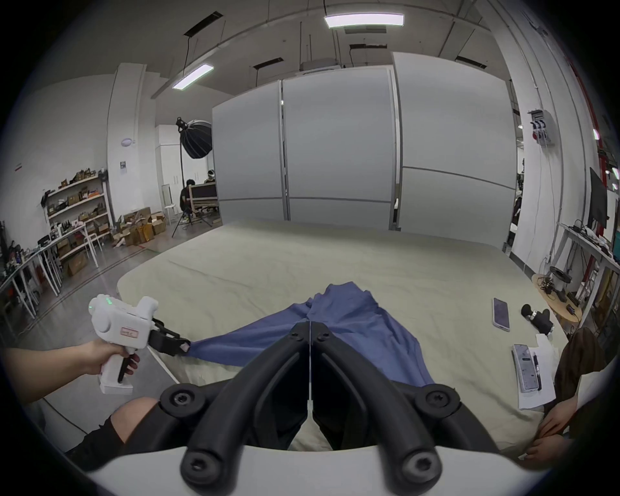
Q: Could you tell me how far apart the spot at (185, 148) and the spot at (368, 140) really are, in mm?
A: My estimate is 3429 millimetres.
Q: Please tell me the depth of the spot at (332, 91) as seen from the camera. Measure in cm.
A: 119.3 centimetres from the camera.
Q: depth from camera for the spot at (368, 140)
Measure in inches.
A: It's 50.5 inches away.
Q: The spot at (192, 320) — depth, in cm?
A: 45.3 centimetres or so.
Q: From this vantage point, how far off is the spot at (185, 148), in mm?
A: The spot at (185, 148) sits about 2717 millimetres away.
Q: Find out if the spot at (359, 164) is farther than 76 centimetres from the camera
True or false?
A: true
